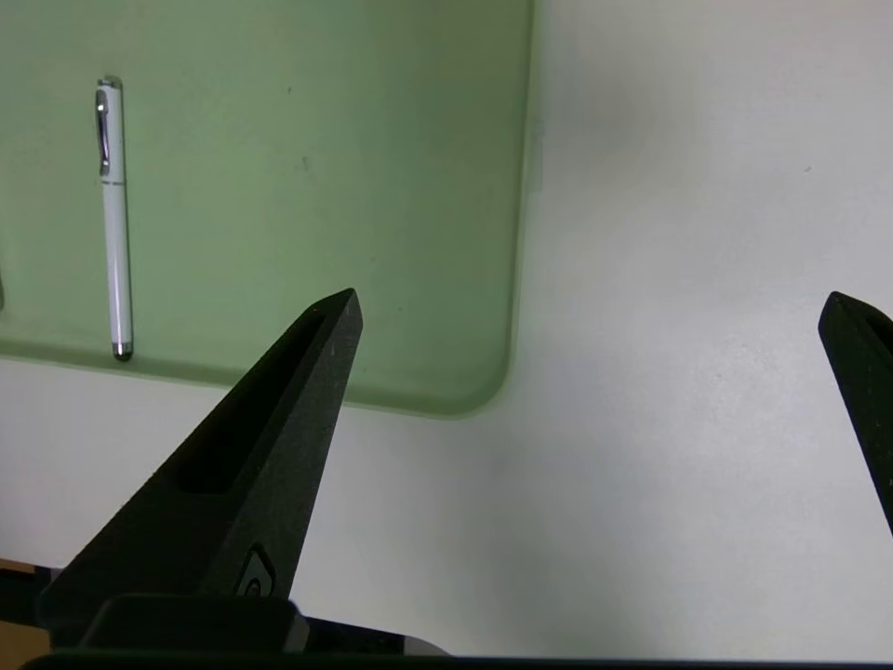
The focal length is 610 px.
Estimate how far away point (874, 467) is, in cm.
10.8
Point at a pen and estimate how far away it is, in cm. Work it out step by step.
Pixel: (107, 85)
Opposite edges: (108, 76), (119, 359)
Size in the image = sqrt((119 - 108)**2 + (359 - 76)**2) = 283 px
Actual size ~ 13.9 cm
Distance from the camera = focal length * actual size / size in the image = 610 * 13.9 / 283 = 30.0 cm
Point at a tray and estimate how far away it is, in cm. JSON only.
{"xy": [326, 113], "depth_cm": 28.3}
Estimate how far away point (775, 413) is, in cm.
28.3
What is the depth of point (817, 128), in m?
0.259
